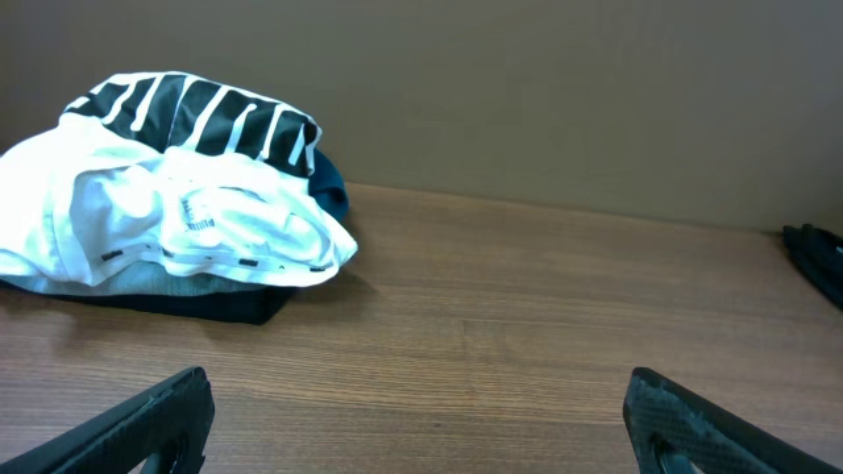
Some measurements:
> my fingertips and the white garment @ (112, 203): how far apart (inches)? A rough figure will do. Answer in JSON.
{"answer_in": 11}
